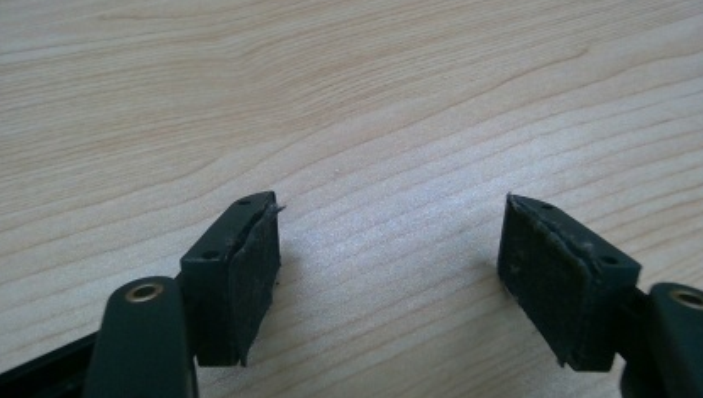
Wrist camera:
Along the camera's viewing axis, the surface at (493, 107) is 14 centimetres out.
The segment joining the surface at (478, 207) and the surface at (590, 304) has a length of 6 centimetres.
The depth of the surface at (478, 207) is 12 centimetres.
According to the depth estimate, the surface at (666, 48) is 16 centimetres from the camera.
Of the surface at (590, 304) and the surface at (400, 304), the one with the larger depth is the surface at (400, 304).
